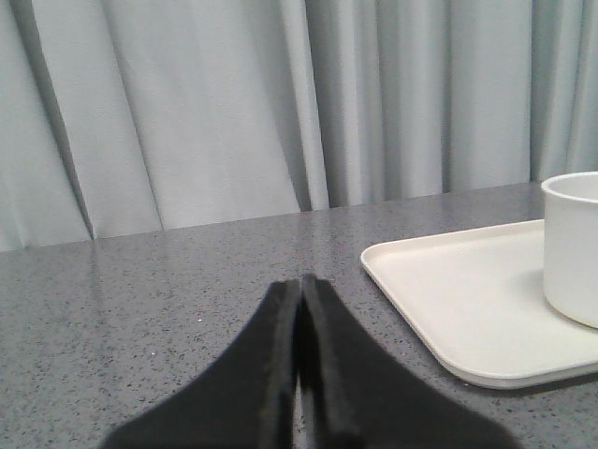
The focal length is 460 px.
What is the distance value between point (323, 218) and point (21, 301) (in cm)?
34.7

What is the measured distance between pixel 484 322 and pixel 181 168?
43.4 cm

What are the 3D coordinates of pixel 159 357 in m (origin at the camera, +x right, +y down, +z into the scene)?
(-0.097, 0.093, 0.327)

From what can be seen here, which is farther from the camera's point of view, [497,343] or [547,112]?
[547,112]

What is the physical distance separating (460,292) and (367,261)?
0.096 meters

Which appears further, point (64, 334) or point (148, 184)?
point (148, 184)

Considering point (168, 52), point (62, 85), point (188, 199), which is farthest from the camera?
point (188, 199)

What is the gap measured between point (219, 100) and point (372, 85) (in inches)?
8.63

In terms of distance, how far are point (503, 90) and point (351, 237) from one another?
331mm

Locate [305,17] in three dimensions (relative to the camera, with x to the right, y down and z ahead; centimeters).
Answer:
(0.8, -26.6, 58.3)

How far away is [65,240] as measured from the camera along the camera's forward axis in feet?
1.994

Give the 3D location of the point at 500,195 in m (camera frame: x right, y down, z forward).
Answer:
(0.274, -0.040, 0.626)

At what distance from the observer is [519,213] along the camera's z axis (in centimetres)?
54.6

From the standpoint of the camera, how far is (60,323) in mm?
392

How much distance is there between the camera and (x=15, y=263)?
1.803ft

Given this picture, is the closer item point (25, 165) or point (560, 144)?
point (25, 165)

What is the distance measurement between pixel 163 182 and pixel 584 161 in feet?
2.050

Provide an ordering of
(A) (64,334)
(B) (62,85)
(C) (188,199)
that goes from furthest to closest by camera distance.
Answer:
(C) (188,199)
(B) (62,85)
(A) (64,334)

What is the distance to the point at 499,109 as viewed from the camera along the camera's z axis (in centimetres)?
65.7

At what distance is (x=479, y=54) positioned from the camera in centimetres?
64.2

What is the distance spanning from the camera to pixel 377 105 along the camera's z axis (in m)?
0.658

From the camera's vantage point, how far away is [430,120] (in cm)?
64.7

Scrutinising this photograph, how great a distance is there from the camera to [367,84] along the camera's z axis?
0.642 meters
